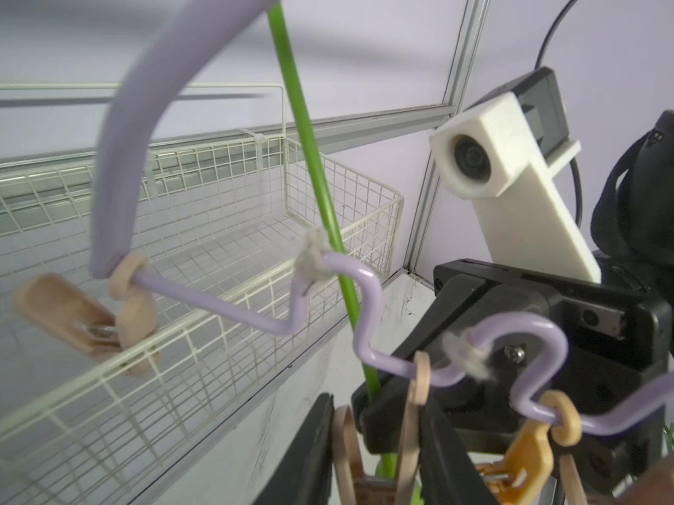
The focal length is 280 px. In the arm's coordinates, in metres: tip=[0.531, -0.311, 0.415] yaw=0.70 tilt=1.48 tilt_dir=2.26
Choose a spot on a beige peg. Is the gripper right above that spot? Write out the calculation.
Beige peg: at (409, 436)
Going straight down, the gripper lands at: (377, 416)
Error right in the image ≈ 0.007 m
Error up in the image ≈ -0.013 m
Image right, in the arm's axes = (cos(yaw), sin(yaw)) = (cos(0.70), sin(0.70)) = (0.765, 0.644)
Image up, in the arm's axes = (-sin(yaw), cos(yaw)) = (-0.644, 0.765)
Move = error right × image right + error up × image up = 0.007 × (0.765, 0.644) + (-0.013) × (-0.644, 0.765) = (0.014, -0.005) m
Goal = tip + move = (0.531, -0.311) + (0.014, -0.005) = (0.545, -0.316) m
Distance to move = √(0.014² + (-0.005)²) = 0.015 m
Lined up (within 0.02 m)? 0.015 < 0.02, so yes
